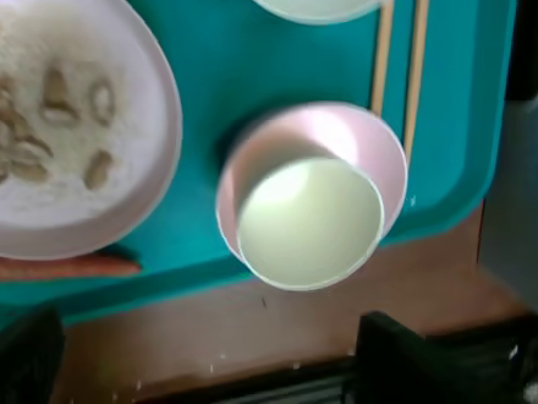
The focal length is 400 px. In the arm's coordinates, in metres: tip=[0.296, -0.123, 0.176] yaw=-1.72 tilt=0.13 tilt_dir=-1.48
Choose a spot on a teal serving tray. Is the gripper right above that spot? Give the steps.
Teal serving tray: at (257, 63)
Where the gripper would land: (178, 131)
Gap right in the image ≈ 0.051 m
Gap up in the image ≈ 0.036 m
Image right, in the arm's axes = (cos(yaw), sin(yaw)) = (cos(-1.72), sin(-1.72)) = (-0.149, -0.989)
Image up, in the arm's axes = (-sin(yaw), cos(yaw)) = (0.989, -0.149)
Move = gap right × image right + gap up × image up = 0.051 × (-0.149, -0.989) + 0.036 × (0.989, -0.149) = (0.028, -0.056) m
Goal = tip + move = (0.296, -0.123) + (0.028, -0.056) = (0.324, -0.179) m
Length of the move = √(0.028² + (-0.056)²) = 0.063 m
Lined up (within 0.02 m)? 0.063 ≥ 0.02, so no
